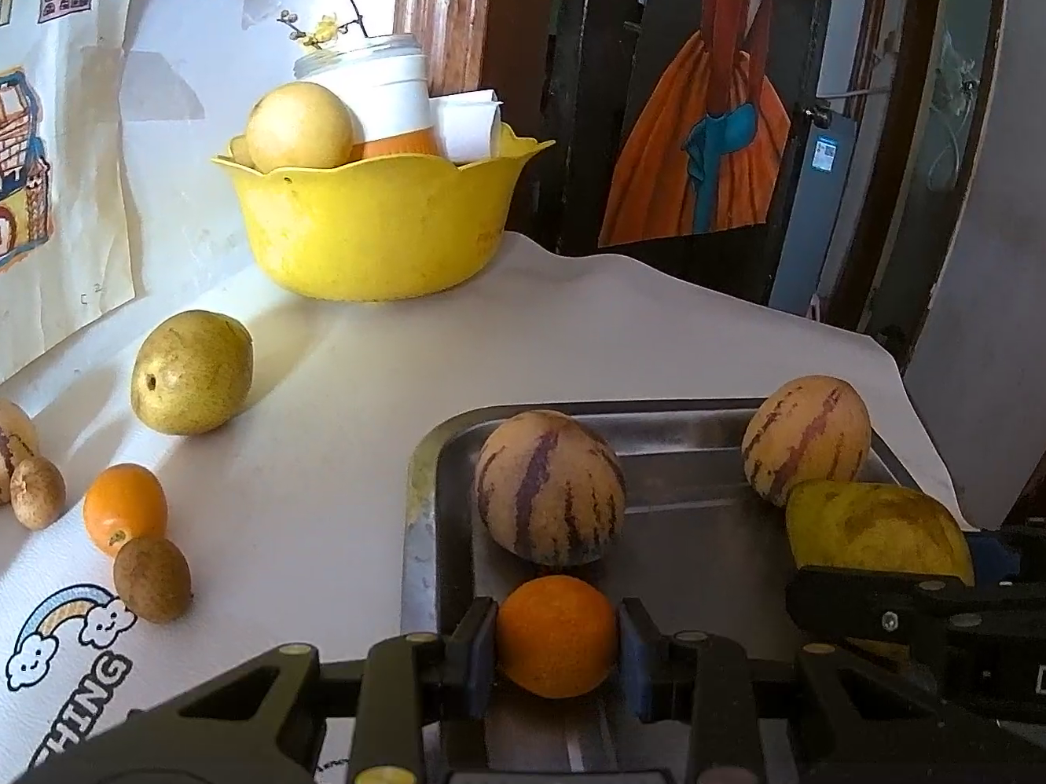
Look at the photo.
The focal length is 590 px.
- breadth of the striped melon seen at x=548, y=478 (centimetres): 4.8
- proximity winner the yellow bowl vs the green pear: green pear
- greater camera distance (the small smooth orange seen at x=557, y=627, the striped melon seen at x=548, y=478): striped melon
